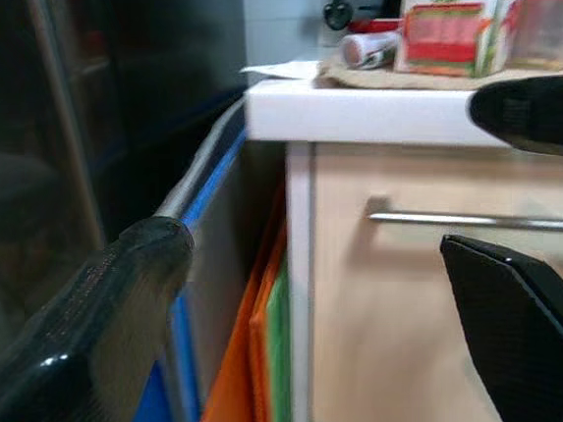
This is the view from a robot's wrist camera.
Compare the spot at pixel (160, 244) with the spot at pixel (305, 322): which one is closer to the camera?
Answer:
the spot at pixel (160, 244)
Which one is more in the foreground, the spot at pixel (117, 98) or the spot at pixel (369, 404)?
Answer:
the spot at pixel (117, 98)
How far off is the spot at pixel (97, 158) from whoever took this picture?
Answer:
313 mm
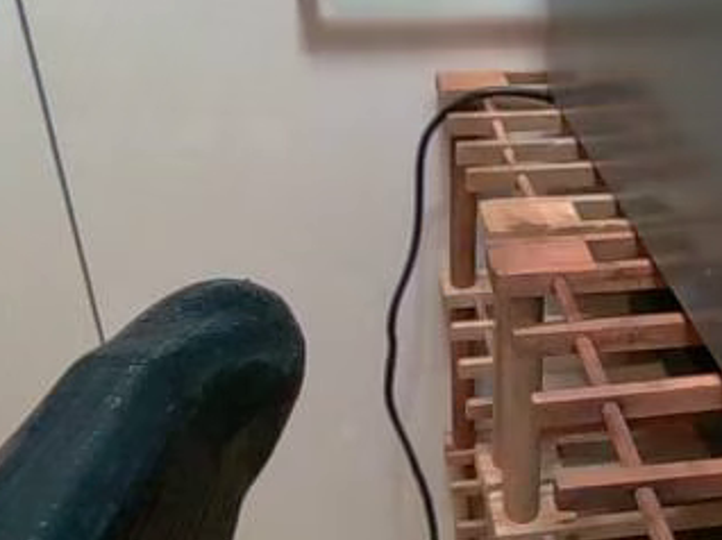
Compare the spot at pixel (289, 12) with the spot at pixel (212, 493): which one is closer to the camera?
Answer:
the spot at pixel (212, 493)
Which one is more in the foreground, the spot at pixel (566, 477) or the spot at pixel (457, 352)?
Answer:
the spot at pixel (566, 477)
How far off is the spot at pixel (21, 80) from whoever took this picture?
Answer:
681 mm
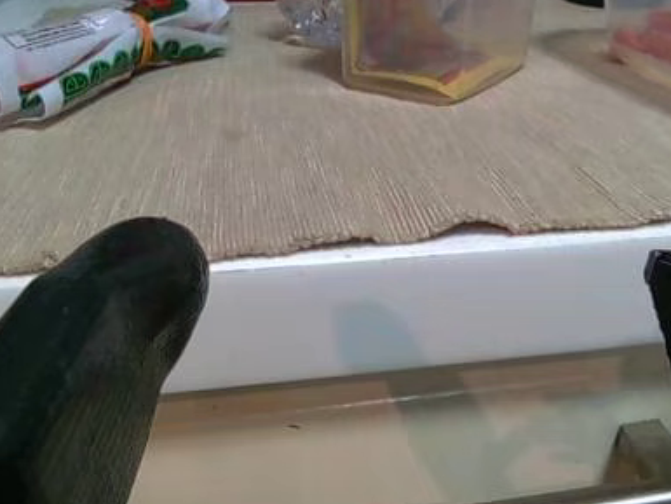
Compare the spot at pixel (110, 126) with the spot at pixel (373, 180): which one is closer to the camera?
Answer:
the spot at pixel (373, 180)
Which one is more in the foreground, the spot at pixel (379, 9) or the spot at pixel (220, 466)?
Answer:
the spot at pixel (220, 466)
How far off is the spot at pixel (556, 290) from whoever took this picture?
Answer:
181 mm
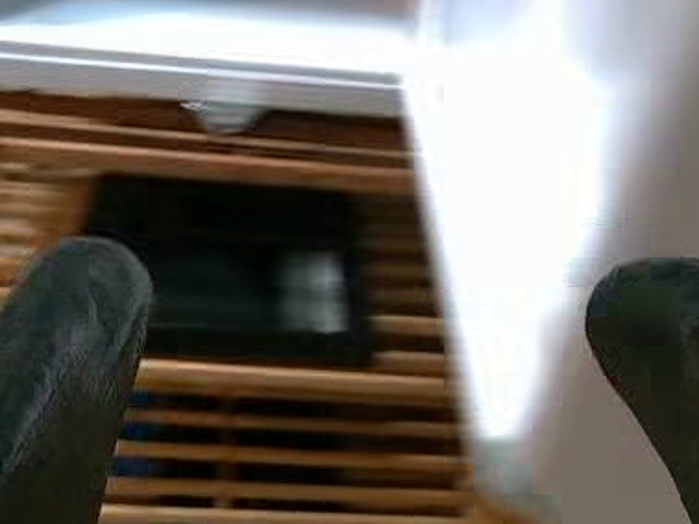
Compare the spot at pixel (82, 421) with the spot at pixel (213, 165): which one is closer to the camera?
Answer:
the spot at pixel (82, 421)
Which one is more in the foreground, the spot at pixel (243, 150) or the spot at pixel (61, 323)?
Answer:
the spot at pixel (61, 323)
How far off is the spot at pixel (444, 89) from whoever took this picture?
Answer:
341 mm
